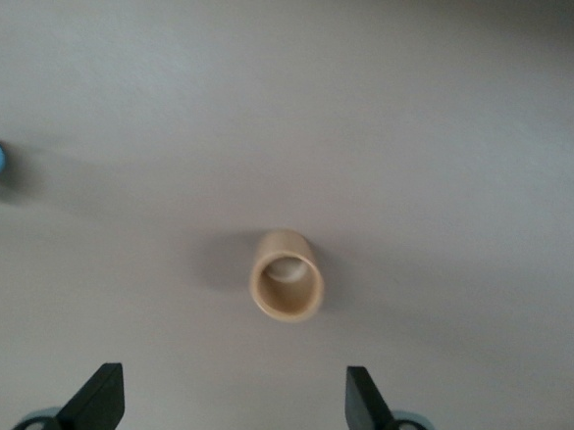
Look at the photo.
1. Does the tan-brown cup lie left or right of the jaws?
With respect to the fingers, the tan-brown cup is located on the right.
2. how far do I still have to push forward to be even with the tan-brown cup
The forward offset of the tan-brown cup from the gripper's fingertips along the tool axis is 37.3 cm.
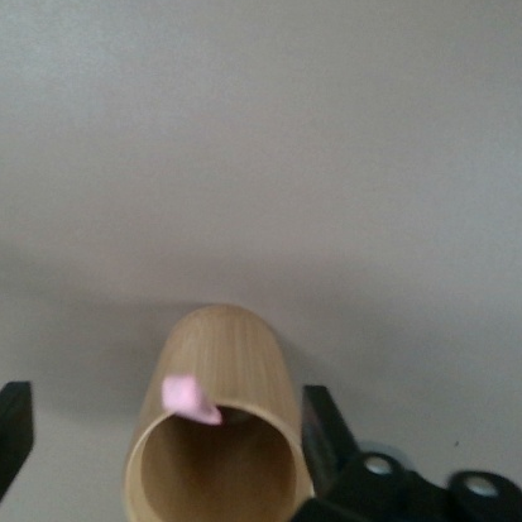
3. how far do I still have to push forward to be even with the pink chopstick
The forward offset of the pink chopstick from the gripper's fingertips along the tool axis is 2.9 cm.
